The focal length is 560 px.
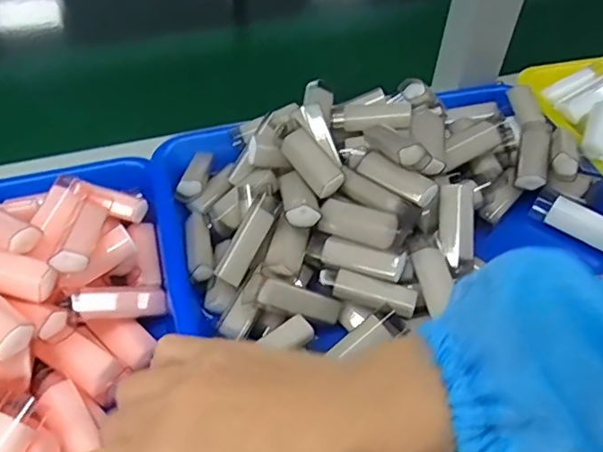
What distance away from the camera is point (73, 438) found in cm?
27.8

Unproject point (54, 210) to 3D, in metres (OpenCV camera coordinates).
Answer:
(-0.155, -0.010, 0.353)

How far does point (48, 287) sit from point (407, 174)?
0.22 metres

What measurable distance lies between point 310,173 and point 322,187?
0.048 feet

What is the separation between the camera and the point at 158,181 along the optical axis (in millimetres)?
406

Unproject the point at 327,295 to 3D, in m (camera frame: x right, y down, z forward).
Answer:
(0.016, 0.042, 0.343)

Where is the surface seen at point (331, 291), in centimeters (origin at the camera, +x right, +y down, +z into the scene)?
(1.8, 3.9, 34.3)

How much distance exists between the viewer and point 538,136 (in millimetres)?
437

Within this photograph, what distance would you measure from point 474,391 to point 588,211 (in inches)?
10.20

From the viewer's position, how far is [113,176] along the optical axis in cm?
39.8

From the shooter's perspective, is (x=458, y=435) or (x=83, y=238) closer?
(x=458, y=435)

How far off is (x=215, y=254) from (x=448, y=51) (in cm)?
29.4

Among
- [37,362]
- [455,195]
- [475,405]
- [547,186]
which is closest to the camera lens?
[475,405]

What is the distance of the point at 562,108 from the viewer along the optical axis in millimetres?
457

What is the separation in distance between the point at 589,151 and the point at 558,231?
68mm

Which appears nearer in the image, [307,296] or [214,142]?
[307,296]

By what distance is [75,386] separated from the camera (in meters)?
0.30

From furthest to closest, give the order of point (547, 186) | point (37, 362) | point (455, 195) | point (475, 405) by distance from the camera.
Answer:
point (547, 186)
point (455, 195)
point (37, 362)
point (475, 405)

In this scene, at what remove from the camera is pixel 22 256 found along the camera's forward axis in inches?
12.76

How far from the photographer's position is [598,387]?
7.91 inches

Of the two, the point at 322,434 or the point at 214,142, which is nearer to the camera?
the point at 322,434

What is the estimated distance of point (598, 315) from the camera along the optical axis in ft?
0.65

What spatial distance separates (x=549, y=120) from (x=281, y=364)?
333 millimetres
